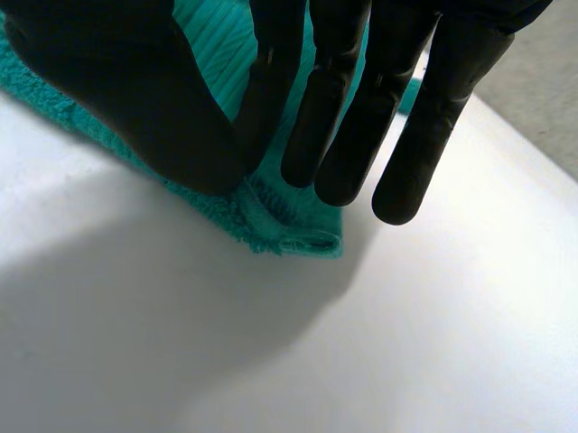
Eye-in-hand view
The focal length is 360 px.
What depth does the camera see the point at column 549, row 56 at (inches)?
Its depth is about 18.3 in.
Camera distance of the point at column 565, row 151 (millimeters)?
It's 492 mm away.
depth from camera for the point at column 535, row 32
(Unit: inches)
Estimated at 18.3 in.
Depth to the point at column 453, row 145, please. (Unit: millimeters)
Roughly 393 mm.
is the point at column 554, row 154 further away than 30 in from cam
No.
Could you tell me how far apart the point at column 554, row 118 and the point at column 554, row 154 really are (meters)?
Close to 0.051 m.
